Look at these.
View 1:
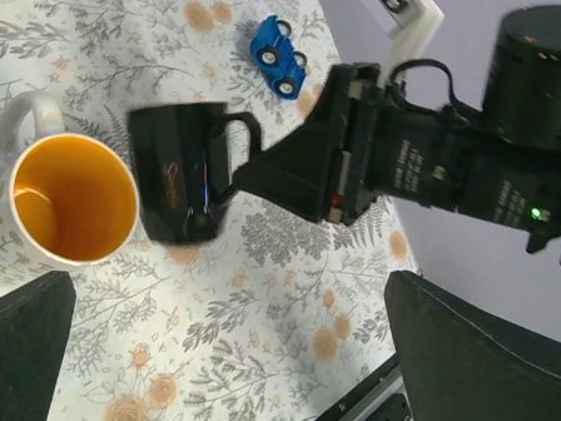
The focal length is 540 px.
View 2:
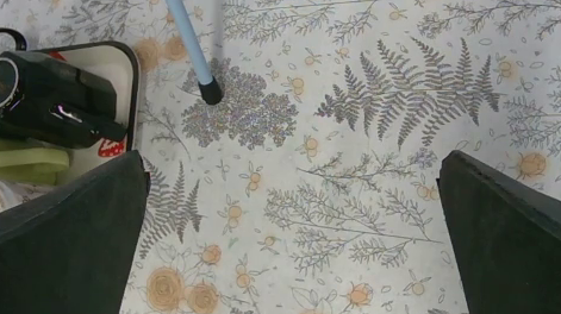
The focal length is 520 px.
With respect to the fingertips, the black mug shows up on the left side of the frame.
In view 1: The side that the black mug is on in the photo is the left.
